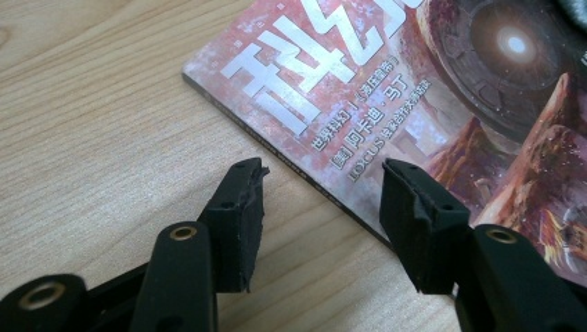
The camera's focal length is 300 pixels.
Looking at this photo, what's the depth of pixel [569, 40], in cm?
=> 14.9 centimeters
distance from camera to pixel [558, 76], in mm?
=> 141 millimeters
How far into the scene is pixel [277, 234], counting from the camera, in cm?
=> 10.6 centimeters
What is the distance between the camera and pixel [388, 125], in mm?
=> 127 millimeters
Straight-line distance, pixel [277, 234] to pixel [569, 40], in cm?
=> 17.3 centimeters
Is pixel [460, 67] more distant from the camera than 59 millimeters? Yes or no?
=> yes
